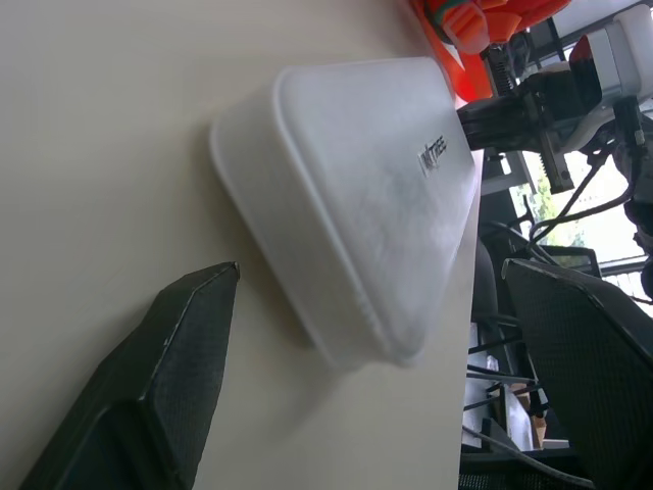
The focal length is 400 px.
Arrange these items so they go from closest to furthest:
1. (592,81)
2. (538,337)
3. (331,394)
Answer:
(538,337) < (331,394) < (592,81)

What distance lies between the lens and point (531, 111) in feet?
0.96

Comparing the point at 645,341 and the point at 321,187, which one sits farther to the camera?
the point at 321,187

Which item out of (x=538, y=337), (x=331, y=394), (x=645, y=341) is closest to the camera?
(x=645, y=341)

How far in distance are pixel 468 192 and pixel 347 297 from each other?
131 mm

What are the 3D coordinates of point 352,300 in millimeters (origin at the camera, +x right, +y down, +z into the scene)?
(6, 13, 98)

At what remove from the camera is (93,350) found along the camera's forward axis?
0.08 m

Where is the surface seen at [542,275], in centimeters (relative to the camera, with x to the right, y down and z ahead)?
(4.6, 0.6, 8.6)

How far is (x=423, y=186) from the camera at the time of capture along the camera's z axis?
5.96 inches

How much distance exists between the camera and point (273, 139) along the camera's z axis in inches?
3.57

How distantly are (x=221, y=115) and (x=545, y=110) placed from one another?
0.879 feet

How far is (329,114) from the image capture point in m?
0.10

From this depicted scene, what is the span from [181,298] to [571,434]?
2.94 inches

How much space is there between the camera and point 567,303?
75 mm

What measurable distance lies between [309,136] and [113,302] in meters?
0.06

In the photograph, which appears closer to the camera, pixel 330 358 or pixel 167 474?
pixel 167 474

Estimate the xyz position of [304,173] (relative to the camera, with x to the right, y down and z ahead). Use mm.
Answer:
(-5, -17, 91)

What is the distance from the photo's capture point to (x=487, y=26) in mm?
347

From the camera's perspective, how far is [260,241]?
105mm

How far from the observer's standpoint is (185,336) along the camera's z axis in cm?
6.8

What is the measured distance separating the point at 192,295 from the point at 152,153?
4.2 cm

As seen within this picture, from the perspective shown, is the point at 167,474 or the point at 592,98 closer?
the point at 167,474

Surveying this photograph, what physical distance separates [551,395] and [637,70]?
25.6cm
